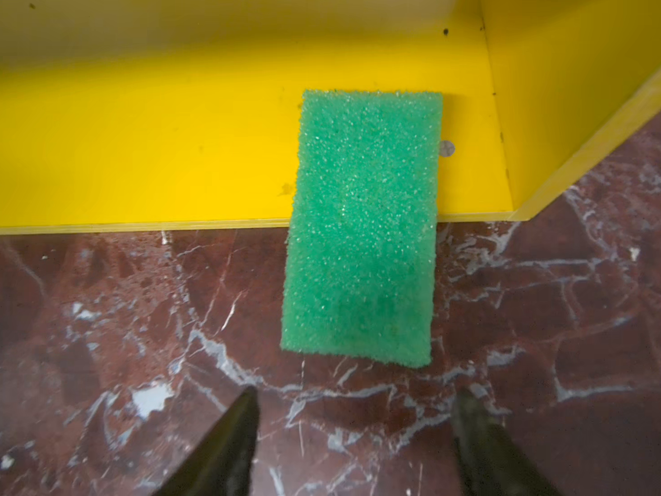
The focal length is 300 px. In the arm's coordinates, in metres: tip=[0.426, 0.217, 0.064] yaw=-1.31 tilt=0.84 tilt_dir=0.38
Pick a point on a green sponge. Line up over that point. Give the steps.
Green sponge: pixel (361, 227)
Going straight down, the gripper lands at: (365, 384)
Offset right in the image ≈ 0.003 m
Offset up in the image ≈ 0.064 m
Image right, in the arm's axes = (cos(yaw), sin(yaw)) = (cos(-1.31), sin(-1.31)) = (0.258, -0.966)
Image up, in the arm's axes = (-sin(yaw), cos(yaw)) = (0.966, 0.258)
Move = offset right × image right + offset up × image up = 0.003 × (0.258, -0.966) + 0.064 × (0.966, 0.258) = (0.063, 0.014) m
Target = tip + move = (0.426, 0.217) + (0.063, 0.014) = (0.489, 0.231) m
Distance to move = √(0.063² + 0.014²) = 0.065 m
Lined up before the move (within 0.02 m)? 0.065 ≥ 0.02, so no
